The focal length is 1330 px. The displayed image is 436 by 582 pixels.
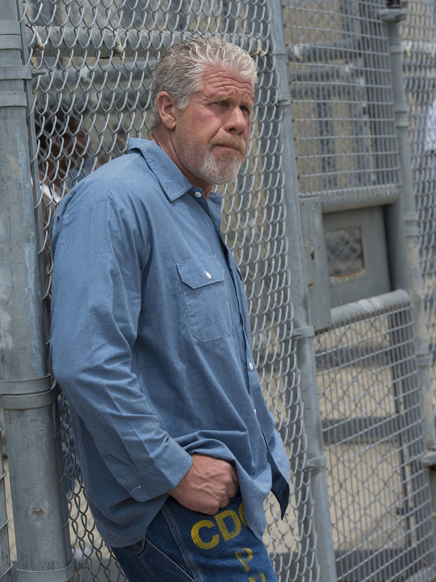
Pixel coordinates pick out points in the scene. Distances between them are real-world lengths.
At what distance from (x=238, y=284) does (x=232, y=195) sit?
60.2 inches

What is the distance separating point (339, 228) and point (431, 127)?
7.01 ft

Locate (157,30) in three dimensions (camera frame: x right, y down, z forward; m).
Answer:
(-0.24, -1.05, 5.34)

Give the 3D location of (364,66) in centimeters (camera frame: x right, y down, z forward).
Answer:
(85, -130, 772)

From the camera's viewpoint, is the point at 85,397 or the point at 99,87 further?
the point at 99,87

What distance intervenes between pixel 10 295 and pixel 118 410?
776 mm

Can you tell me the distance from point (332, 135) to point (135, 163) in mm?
3369

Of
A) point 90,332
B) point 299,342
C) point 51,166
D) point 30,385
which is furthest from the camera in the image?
point 51,166

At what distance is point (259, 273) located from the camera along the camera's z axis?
243 inches

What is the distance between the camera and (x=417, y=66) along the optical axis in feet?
28.7

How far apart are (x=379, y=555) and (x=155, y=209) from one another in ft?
13.9

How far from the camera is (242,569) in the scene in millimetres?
3762

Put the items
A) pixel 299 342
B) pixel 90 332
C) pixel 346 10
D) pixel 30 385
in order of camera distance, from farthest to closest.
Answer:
pixel 346 10, pixel 299 342, pixel 30 385, pixel 90 332

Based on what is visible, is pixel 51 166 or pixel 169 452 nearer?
pixel 169 452

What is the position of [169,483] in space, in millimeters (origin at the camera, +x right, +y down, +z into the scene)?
(-127, 502, 3469)

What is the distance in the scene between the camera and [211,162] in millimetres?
4102

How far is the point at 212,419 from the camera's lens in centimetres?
387

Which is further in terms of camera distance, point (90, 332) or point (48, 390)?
point (48, 390)

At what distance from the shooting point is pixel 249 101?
4.28 m

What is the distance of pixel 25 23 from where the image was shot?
4.04m

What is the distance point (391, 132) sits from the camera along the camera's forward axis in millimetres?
7996

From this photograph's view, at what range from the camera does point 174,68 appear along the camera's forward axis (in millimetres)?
4082

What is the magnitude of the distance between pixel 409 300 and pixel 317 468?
2.08 metres
